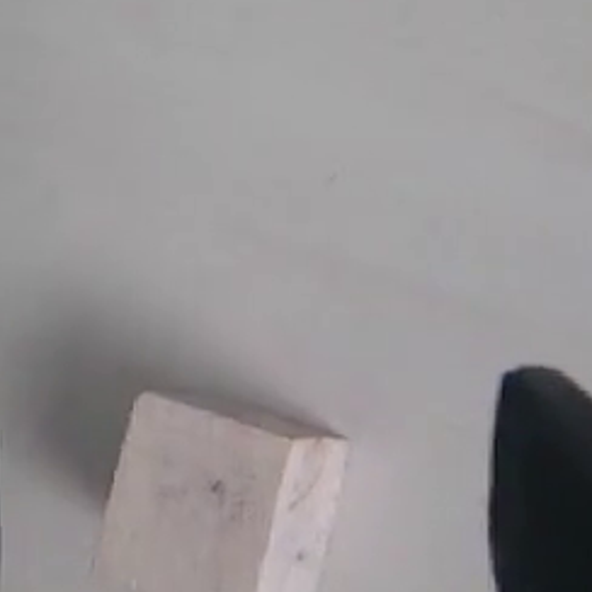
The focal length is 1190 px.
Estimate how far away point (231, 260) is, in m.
0.311
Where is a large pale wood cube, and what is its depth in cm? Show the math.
Location: (224, 498)
Edge pixels: (113, 491), (325, 542)
Size in pixels = sqrt((325 - 113)^2 + (542 - 491)^2) = 218 px
Real size ≈ 5.1 cm
Distance = focal length * real size / size in pixels = 1190 * 5.1 / 218 = 27.8 cm
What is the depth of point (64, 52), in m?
0.351
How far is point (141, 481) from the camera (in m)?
0.262
